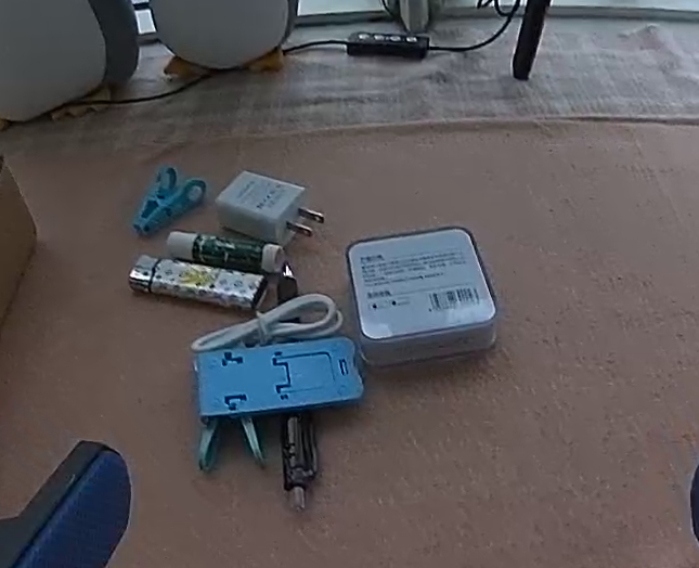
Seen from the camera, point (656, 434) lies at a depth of 288 mm.
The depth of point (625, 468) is 278 mm.
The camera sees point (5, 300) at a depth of 372 mm.
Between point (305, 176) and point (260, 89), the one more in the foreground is point (305, 176).
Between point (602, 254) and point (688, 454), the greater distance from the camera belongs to point (602, 254).
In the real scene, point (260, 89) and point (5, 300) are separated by 264 mm, point to point.
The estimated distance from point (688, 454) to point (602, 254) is 134 mm.
